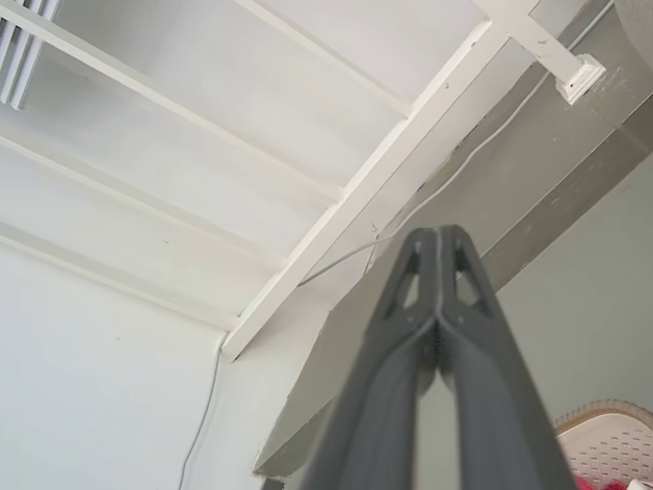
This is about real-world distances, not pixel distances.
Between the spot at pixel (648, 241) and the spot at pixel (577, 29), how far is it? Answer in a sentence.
Between the spot at pixel (577, 29) and the spot at pixel (648, 241), the distance is 41.3 cm.
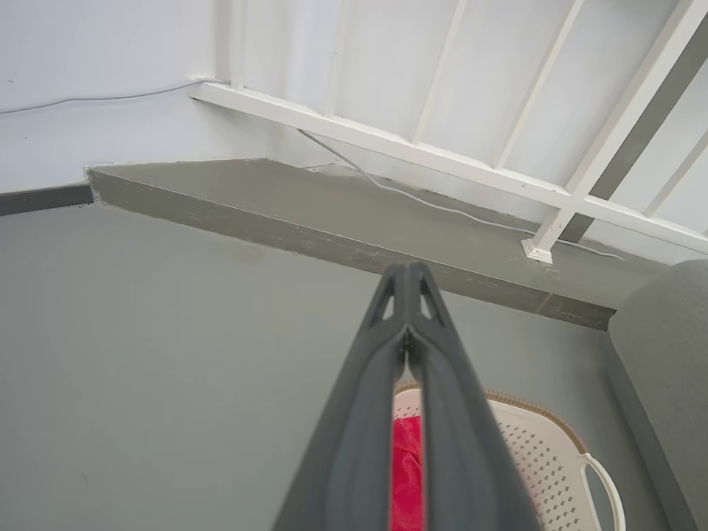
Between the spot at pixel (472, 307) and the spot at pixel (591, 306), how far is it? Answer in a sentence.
Between the spot at pixel (591, 306) and the spot at pixel (472, 307), the distance is 27.8 cm.
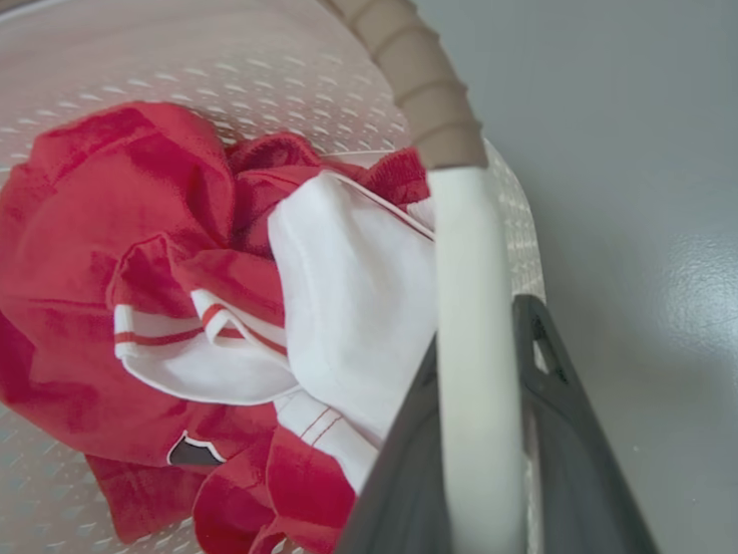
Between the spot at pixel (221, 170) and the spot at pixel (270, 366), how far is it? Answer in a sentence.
Between the spot at pixel (270, 366) and the spot at pixel (221, 170), the distance is 7.4 cm.
